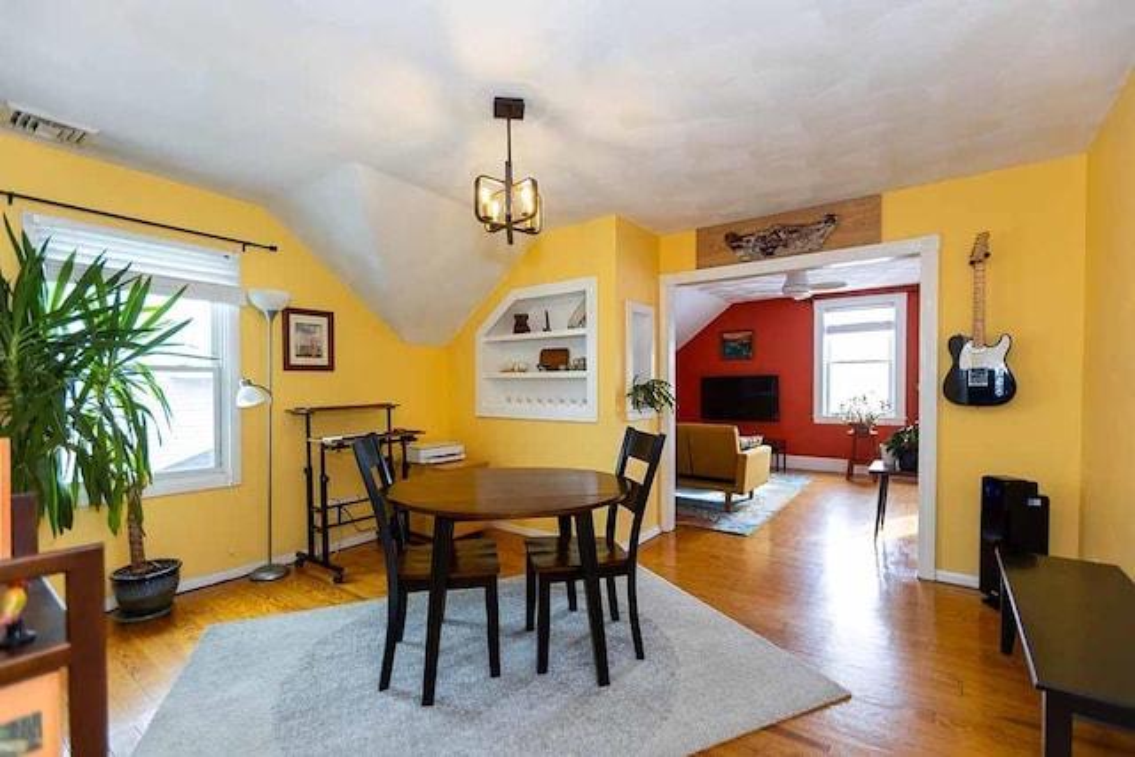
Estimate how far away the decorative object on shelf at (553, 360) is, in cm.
432.4
